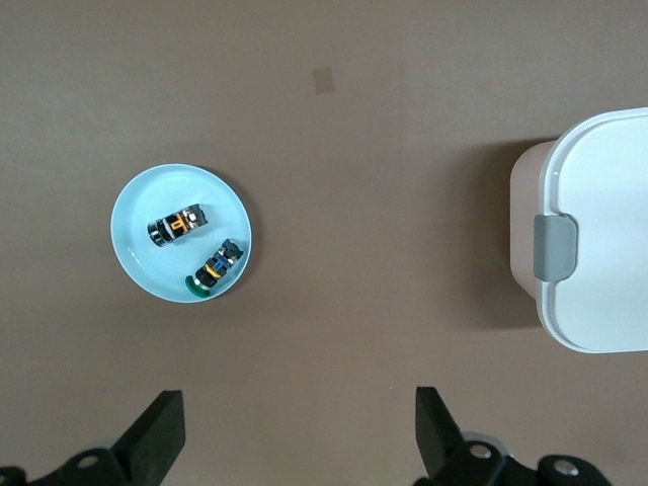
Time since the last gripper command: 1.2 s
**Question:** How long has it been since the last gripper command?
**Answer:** It has been 1.2 s since the last gripper command.

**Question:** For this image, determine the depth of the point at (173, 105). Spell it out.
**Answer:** Fifty centimetres.

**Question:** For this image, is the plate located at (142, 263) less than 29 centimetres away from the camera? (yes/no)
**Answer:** No.

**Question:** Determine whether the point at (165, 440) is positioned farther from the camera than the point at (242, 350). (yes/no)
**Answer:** No.

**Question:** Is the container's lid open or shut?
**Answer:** The lid is shut.

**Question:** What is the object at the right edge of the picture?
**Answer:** It is a pale pink bin with a white lid and a grey latch.

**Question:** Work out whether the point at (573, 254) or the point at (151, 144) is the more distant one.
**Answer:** The point at (151, 144).

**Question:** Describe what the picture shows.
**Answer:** Seen from above, a light blue plate holding two small dark objects with colourful markings sits on a brownish surface near a lidded container, with black gripper parts at the bottom edge.

